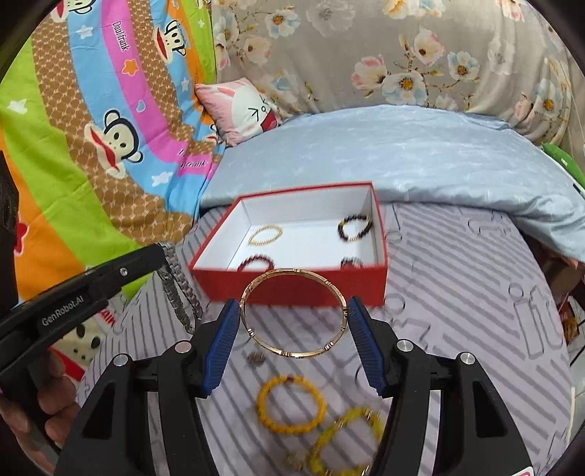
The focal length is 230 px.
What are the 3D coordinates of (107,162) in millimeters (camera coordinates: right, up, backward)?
(-437, 197, -370)

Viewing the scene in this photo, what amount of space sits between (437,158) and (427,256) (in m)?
0.314

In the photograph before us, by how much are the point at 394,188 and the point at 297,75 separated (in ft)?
2.965

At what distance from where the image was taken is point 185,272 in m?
0.354

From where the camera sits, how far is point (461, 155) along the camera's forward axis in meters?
0.431

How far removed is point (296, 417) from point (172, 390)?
16.0 centimetres

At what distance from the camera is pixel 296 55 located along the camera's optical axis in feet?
2.568

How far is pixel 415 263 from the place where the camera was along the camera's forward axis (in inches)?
10.36

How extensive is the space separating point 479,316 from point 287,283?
22.2cm

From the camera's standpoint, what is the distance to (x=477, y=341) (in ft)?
0.525

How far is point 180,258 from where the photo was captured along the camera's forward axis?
39.1 cm

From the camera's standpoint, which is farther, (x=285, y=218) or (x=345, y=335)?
(x=285, y=218)

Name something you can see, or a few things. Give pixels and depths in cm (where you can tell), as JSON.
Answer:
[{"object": "bed", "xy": [475, 293], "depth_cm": 20.1}, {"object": "yellow bead bracelet", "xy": [347, 436]}, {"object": "gold bangle", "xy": [293, 311]}, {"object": "red box", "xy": [293, 289], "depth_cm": 23.8}, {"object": "small charm", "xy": [256, 357], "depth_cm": 20.9}, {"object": "orange bead bracelet", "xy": [291, 405]}]

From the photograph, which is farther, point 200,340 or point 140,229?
point 140,229

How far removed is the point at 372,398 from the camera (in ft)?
0.524

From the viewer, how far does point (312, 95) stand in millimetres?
944

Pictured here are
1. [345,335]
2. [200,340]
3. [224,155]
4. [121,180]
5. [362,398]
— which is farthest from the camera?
[224,155]

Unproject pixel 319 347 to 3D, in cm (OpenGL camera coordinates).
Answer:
(2.6, -10.3, -21.3)
